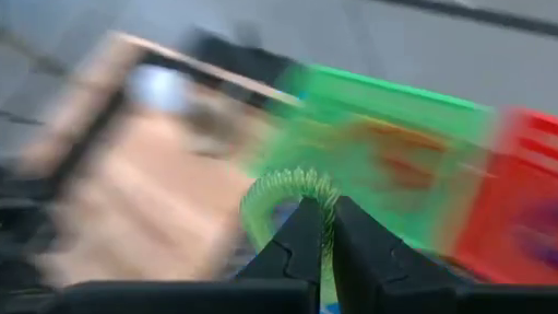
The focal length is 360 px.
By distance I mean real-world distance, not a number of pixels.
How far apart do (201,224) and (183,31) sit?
178.7cm

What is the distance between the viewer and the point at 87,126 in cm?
68.7

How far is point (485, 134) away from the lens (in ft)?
0.838

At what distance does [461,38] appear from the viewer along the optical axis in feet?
4.457

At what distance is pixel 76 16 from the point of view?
8.435 feet

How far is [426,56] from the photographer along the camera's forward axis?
1384 mm

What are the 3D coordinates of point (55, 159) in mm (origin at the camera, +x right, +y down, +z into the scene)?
(-420, 4, 682)

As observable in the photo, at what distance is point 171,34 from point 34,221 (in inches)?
66.23

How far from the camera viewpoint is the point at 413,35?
57.08 inches

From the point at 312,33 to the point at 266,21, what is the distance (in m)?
0.298

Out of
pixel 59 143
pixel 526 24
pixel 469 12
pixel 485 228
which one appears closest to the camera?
pixel 485 228

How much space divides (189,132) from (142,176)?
111mm

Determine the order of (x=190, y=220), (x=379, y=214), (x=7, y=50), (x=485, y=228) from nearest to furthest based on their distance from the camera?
(x=485, y=228), (x=379, y=214), (x=190, y=220), (x=7, y=50)

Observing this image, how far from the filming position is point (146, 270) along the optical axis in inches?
20.48

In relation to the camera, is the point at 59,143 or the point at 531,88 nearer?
the point at 59,143

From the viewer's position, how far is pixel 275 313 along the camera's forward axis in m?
0.034

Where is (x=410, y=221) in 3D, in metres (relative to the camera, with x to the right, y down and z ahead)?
(0.106, 0.052, 0.280)

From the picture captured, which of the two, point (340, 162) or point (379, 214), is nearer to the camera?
point (379, 214)

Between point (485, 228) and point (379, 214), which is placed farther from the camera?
point (379, 214)

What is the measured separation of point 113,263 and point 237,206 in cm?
21.6

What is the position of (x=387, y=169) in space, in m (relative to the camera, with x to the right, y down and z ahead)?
(0.094, 0.010, 0.303)

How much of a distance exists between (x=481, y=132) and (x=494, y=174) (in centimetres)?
3.1

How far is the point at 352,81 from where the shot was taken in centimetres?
29.5
